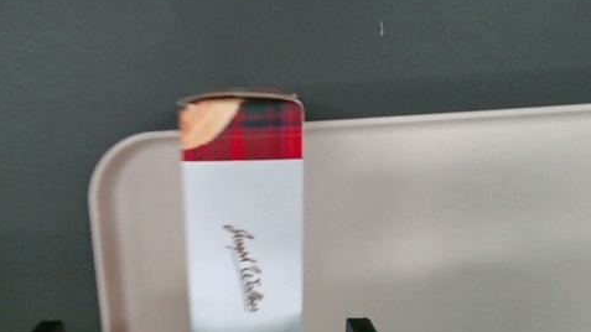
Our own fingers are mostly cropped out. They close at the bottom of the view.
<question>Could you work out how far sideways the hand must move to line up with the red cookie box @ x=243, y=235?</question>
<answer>right: 14 millimetres</answer>
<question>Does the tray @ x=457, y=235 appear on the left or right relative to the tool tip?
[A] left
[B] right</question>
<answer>B</answer>
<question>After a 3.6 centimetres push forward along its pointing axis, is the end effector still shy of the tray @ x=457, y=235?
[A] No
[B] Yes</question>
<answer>B</answer>
